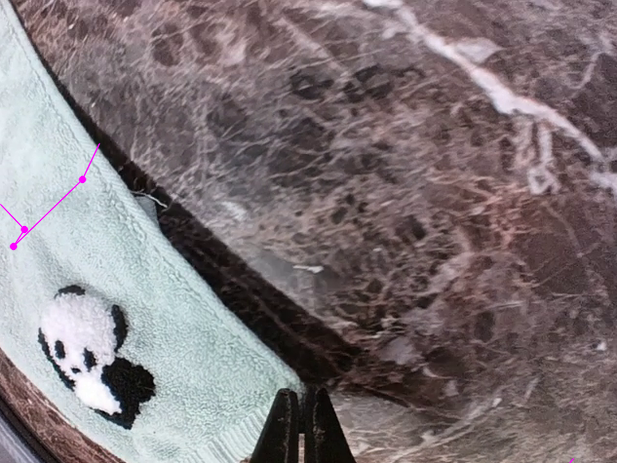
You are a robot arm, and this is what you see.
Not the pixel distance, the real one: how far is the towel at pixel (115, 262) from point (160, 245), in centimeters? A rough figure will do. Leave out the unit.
2
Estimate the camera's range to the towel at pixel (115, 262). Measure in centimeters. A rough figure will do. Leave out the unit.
11
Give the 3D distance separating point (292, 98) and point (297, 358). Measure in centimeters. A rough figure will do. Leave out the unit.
8
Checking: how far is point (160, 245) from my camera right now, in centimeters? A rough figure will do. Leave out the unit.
11
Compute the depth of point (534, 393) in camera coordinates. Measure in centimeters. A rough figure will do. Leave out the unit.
9
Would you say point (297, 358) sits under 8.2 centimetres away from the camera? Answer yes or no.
no
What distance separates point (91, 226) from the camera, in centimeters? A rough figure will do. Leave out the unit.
11
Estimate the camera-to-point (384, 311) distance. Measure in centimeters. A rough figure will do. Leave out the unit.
10
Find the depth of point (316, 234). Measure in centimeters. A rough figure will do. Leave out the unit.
10
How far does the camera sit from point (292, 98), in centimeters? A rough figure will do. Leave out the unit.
9
